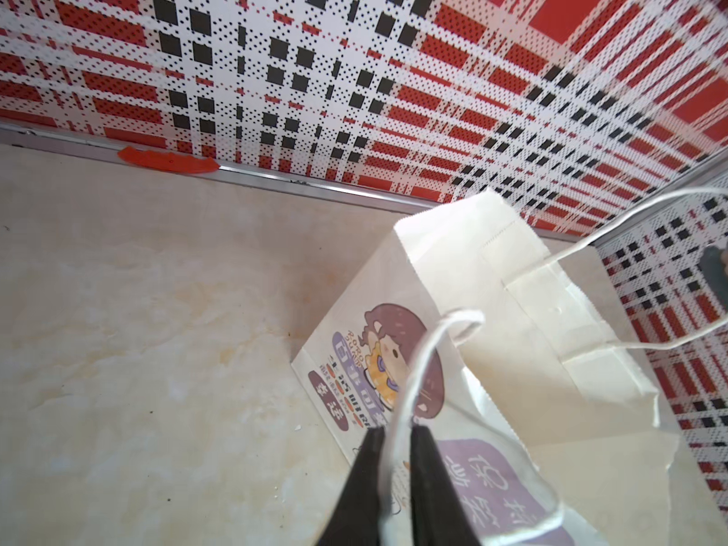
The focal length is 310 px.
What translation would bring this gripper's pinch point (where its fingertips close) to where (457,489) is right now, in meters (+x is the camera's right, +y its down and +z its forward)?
(0.045, 0.067, 0.080)

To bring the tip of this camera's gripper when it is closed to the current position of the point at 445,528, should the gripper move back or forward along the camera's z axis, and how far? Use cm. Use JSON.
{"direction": "back", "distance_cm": 3.6}

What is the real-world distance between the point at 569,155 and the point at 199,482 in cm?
74.2

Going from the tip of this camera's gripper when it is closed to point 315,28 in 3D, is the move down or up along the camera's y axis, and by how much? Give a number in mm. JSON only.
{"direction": "up", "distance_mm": 314}

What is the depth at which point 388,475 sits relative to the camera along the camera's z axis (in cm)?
7.8

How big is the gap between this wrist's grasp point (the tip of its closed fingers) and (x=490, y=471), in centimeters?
9.1

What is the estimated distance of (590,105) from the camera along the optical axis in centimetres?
47.0

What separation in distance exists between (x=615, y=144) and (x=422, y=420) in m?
0.668

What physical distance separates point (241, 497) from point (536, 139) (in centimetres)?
65.4

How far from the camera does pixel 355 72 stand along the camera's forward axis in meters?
0.410

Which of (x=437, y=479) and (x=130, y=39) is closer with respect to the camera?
(x=437, y=479)

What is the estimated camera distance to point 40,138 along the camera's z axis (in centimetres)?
42.2

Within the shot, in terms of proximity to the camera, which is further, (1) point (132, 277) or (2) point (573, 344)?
(1) point (132, 277)

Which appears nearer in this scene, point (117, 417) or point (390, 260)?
point (390, 260)

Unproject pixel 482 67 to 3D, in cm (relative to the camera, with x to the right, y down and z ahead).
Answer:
(16.7, -26.9, 40.9)

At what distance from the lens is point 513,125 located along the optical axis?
0.500 meters

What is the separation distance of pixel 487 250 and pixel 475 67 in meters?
0.300

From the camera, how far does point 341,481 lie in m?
0.353

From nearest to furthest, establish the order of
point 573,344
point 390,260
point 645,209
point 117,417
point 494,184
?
point 390,260
point 573,344
point 117,417
point 494,184
point 645,209

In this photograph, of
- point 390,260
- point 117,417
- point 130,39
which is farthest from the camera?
point 130,39

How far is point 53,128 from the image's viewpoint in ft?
1.439

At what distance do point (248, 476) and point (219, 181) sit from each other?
35.8 cm

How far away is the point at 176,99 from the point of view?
42.5cm

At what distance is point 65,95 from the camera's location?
406 millimetres

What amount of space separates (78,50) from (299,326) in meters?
0.369

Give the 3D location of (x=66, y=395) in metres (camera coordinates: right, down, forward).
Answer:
(-0.271, 0.105, 0.316)

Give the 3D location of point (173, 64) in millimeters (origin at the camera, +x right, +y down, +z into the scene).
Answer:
(-222, -230, 387)
